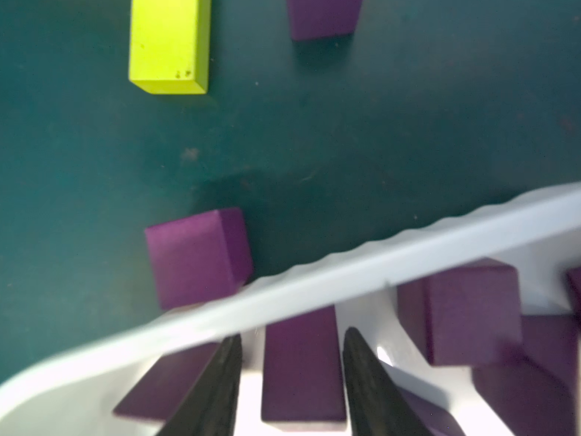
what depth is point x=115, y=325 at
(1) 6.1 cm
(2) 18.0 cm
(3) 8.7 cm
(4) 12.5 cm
4
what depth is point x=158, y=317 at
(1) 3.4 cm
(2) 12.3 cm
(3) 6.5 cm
2
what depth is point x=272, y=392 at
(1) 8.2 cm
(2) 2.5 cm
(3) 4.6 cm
1
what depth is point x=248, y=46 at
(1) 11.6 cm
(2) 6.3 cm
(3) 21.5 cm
1
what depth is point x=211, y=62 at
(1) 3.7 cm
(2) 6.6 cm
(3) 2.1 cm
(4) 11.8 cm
4
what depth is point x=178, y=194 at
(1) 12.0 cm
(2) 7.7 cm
1
